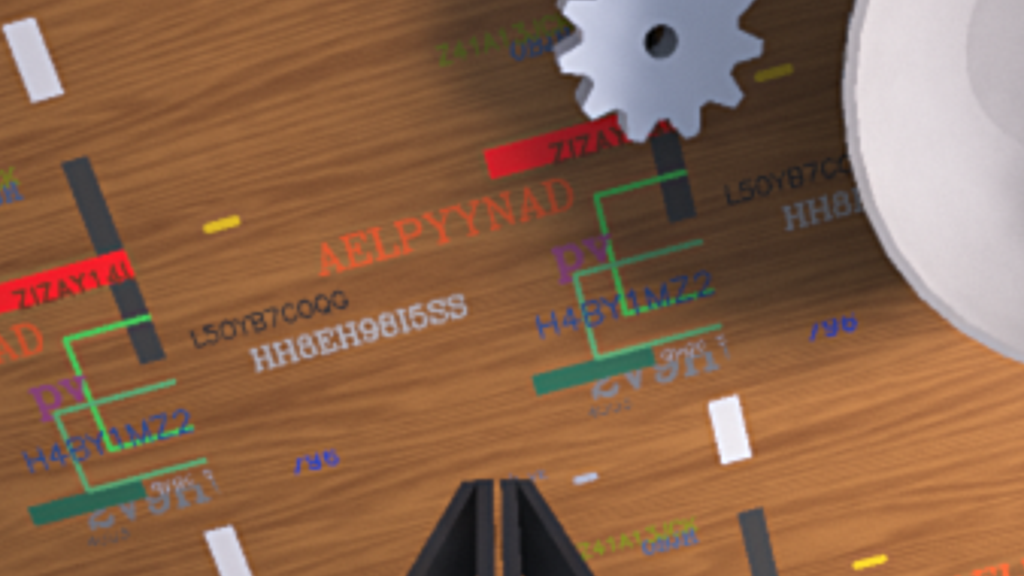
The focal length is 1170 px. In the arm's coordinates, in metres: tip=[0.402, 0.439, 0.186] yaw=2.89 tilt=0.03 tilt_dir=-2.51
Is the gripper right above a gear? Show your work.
Gear: at (677, 56)
Going straight down, the gripper lands at: (476, 133)
Gap right in the picture ≈ 0.052 m
Gap up in the picture ≈ 0.024 m
Picture right, in the arm's axes = (cos(yaw), sin(yaw)) = (cos(2.89), sin(2.89)) = (-0.969, 0.249)
Picture up, in the arm's axes = (-sin(yaw), cos(yaw)) = (-0.249, -0.969)
Move = gap right × picture right + gap up × picture up = 0.052 × (-0.969, 0.249) + 0.024 × (-0.249, -0.969) = (-0.056, -0.010) m
New position = tip + move = (0.402, 0.439) + (-0.056, -0.010) = (0.346, 0.429) m
Distance to move = √((-0.056)² + (-0.010)²) = 0.057 m
Lined up (within 0.02 m)? 0.057 ≥ 0.02, so no
